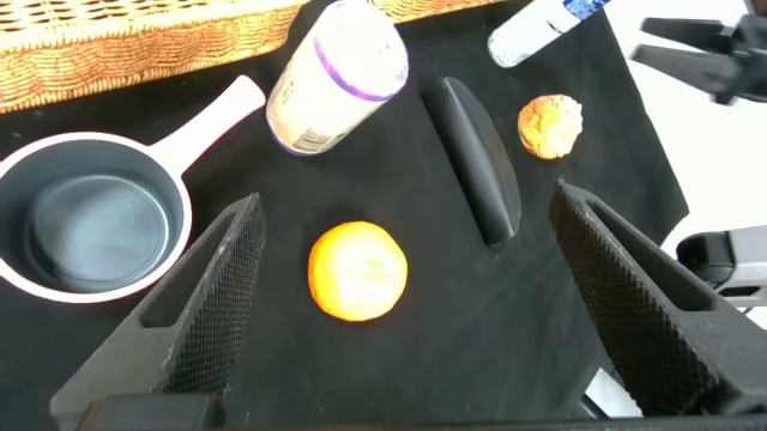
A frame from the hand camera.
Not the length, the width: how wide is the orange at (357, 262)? About 7.2cm.
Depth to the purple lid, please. It's 22.9cm away.
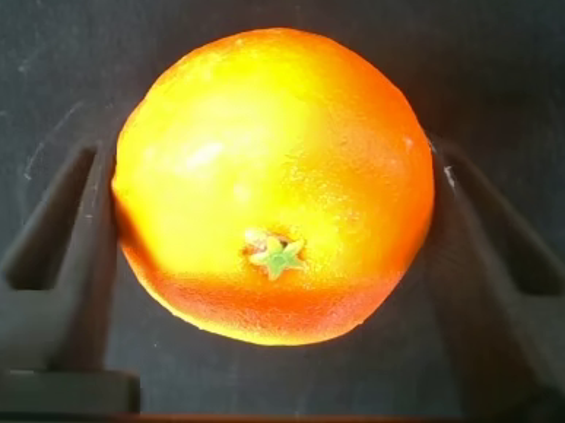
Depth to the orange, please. It's 8.7cm away.
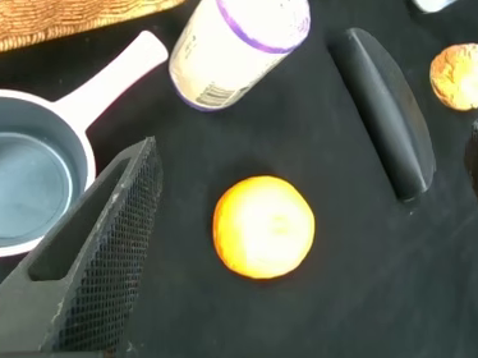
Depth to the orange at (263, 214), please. It's 28.4cm away.
